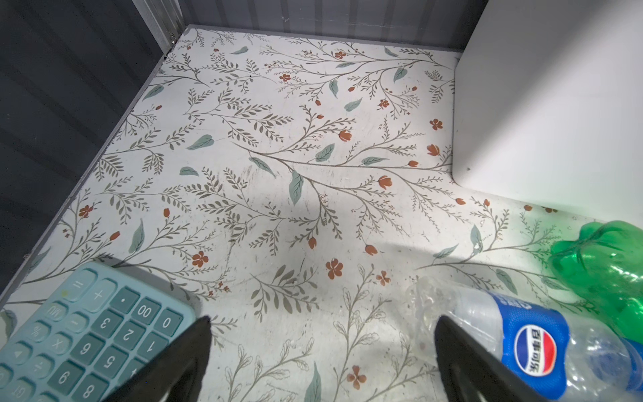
[request] Counting everything to the gripper's right as seen by the camera, is the pale blue calculator at 105,323 one of the things counted?
[reply] no
[request] Sweeping across the picture rightward, which of the pale blue calculator at 105,323 or the Pepsi-labelled bottle at 566,353 gets touched last?
[reply] the Pepsi-labelled bottle
